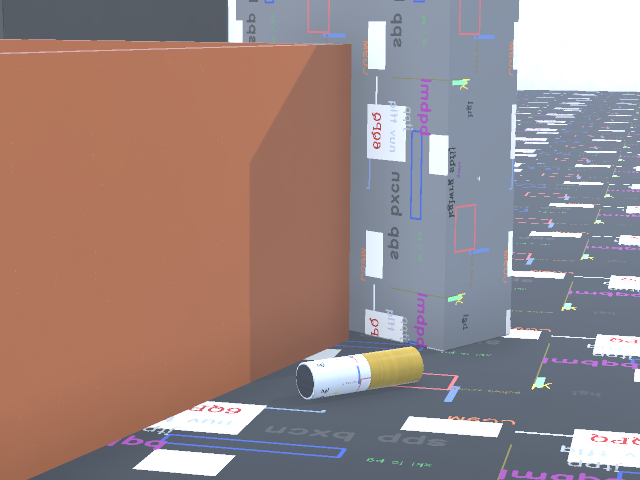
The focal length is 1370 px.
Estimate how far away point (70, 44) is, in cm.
84.9
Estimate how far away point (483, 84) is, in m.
0.766
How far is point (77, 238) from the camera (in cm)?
56.9
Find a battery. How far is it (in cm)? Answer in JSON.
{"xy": [358, 372], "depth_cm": 67.6}
